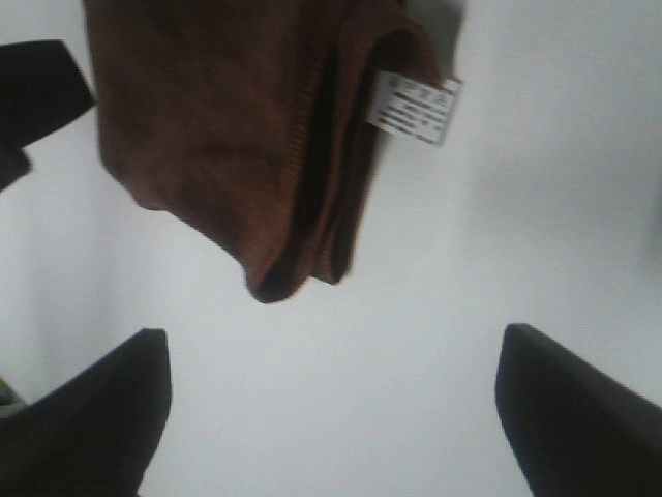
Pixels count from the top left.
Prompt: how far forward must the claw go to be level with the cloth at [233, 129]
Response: 0.11 m

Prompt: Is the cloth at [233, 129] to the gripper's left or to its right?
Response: Left

